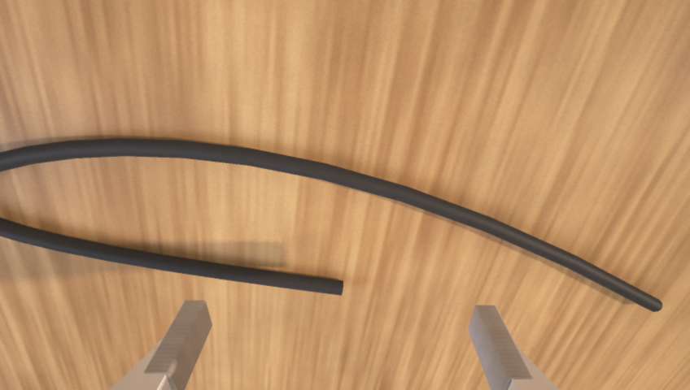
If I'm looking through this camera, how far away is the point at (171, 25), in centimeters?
9.7 centimeters.
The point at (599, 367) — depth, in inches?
6.6 inches.
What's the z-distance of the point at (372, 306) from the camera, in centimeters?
14.6 centimeters.
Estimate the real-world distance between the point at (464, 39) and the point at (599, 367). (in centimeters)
18.1 centimeters.
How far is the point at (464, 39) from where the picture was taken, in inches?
3.9 inches.
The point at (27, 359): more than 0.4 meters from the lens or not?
Nope.
